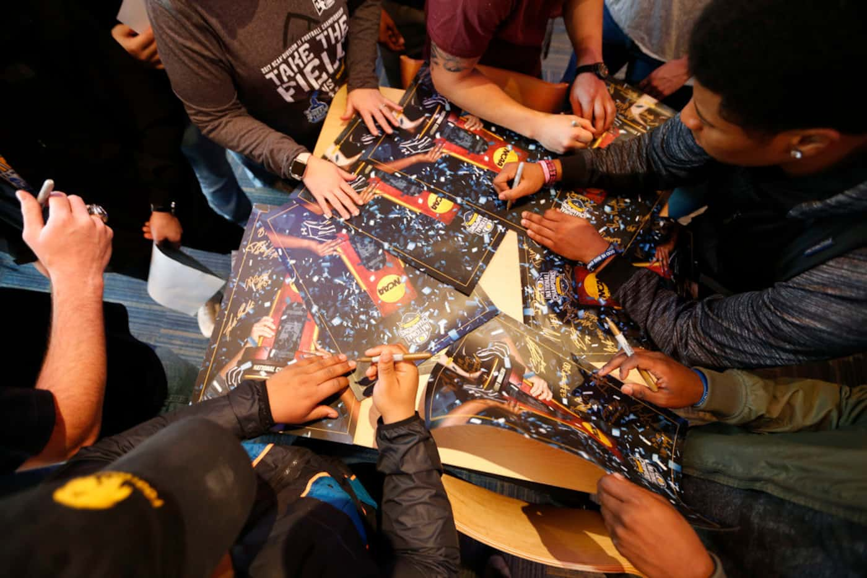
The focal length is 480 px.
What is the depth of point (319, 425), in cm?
83.7
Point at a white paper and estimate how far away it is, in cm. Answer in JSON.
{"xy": [180, 281], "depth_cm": 118.7}
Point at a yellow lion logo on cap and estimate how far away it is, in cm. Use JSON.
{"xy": [102, 491], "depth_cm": 46.4}
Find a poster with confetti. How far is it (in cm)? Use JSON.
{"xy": [554, 406], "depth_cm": 81.3}
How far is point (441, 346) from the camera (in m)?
0.868
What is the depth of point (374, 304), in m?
0.902
